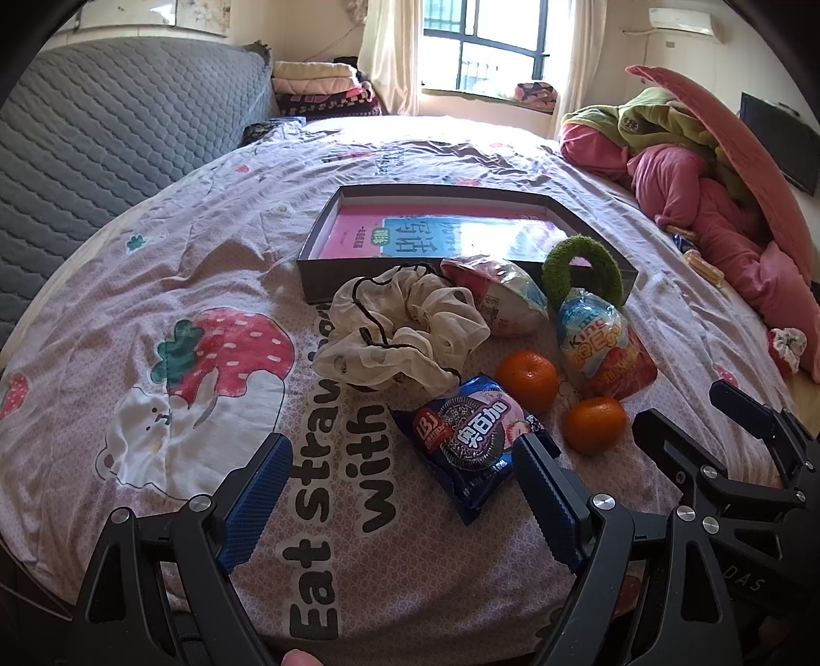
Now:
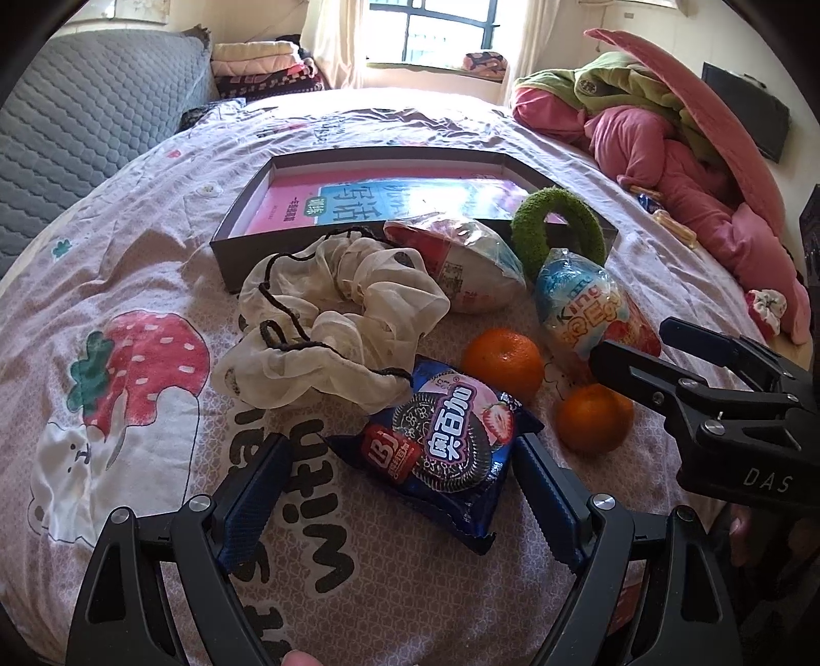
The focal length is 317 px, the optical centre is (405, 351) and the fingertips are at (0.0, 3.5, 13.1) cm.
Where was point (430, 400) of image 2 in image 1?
[473, 405]
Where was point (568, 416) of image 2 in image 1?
[572, 421]
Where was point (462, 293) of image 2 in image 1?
[497, 320]
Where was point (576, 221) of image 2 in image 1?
[598, 264]
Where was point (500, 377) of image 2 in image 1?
[525, 390]
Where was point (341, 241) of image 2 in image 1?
[411, 274]
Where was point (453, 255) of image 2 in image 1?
[492, 290]
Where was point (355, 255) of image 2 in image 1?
[420, 286]
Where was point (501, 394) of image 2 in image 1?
[527, 414]
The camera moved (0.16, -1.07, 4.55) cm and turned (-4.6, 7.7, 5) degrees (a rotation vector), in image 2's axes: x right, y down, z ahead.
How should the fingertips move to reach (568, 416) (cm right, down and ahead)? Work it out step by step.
Same point in image 1: (572, 421)
Lens distortion: too large to triangulate
Estimated depth ≈ 12.5 cm
Right of the camera ≈ 7.2 cm
Down from the camera ≈ 2.9 cm
Offset = (right, down, depth) - fingertips = (7.2, 2.9, 12.5) - (0.0, 3.5, 13.1) = (7.2, -0.6, -0.6) cm
Between the fingers? no
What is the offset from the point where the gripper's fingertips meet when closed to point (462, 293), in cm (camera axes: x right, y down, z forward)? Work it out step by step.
Same point in image 1: (497, 320)
Lens distortion: too large to triangulate
Estimated depth ≈ 15.1 cm
Right of the camera = (x - centre x) * depth / focal length = (462 - 405) * 15.1 / 317 = 2.7 cm
Down from the camera = (y - centre y) * depth / focal length = (293 - 351) * 15.1 / 317 = -2.8 cm
Offset = (right, down, depth) - fingertips = (2.7, -2.8, 15.1) - (0.0, 3.5, 13.1) = (2.7, -6.3, 2.0) cm
Between the fingers? no
